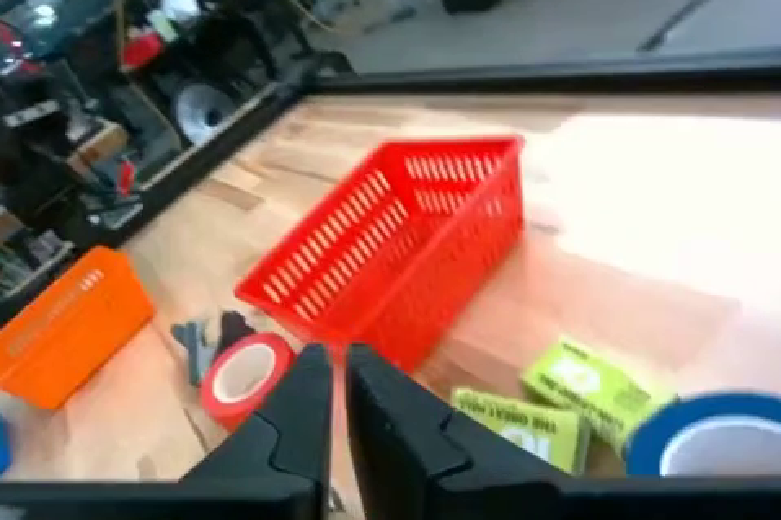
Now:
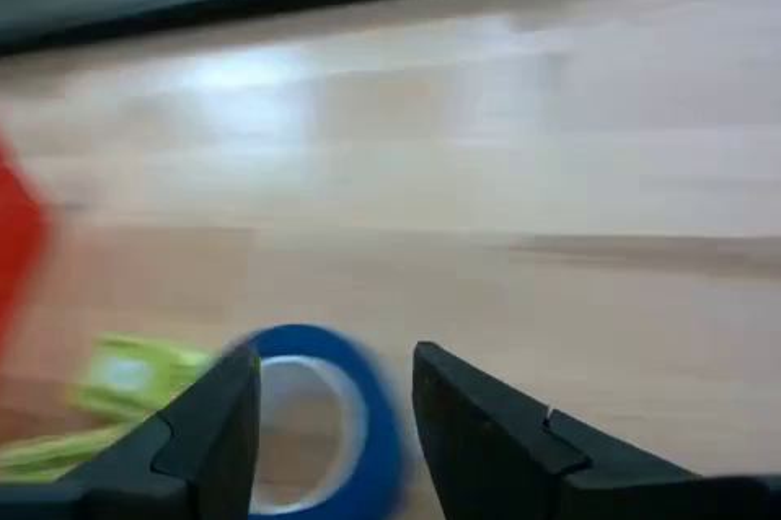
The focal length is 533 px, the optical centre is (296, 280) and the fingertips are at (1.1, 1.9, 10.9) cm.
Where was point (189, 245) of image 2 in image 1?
[660, 291]
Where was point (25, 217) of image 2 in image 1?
[509, 224]
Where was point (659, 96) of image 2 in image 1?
out of view
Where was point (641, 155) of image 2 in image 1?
out of view
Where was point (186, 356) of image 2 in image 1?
[638, 381]
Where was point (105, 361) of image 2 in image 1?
[557, 358]
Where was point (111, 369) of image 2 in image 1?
[560, 366]
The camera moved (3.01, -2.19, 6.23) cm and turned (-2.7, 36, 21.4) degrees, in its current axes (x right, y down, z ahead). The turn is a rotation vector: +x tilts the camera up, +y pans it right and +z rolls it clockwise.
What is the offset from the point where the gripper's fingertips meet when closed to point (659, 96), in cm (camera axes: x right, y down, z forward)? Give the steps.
Same point in image 1: out of view, so can't triangulate
Estimated depth ≈ 18.1 cm
Right of the camera ≈ 12.5 cm
Down from the camera ≈ -6.3 cm
Offset = (right, down, depth) - fingertips = (12.5, -6.3, 18.1) - (1.1, 1.9, 10.9) = (11.4, -8.2, 7.2) cm
Would the fingertips close on that exact spot? no
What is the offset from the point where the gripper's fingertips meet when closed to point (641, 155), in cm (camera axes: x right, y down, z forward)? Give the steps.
Same point in image 1: out of view, so can't triangulate
Estimated depth ≈ 17.2 cm
Right of the camera ≈ 11.3 cm
Down from the camera ≈ -4.1 cm
Offset = (right, down, depth) - fingertips = (11.3, -4.1, 17.2) - (1.1, 1.9, 10.9) = (10.2, -6.0, 6.3) cm
Would the fingertips close on that exact spot? no
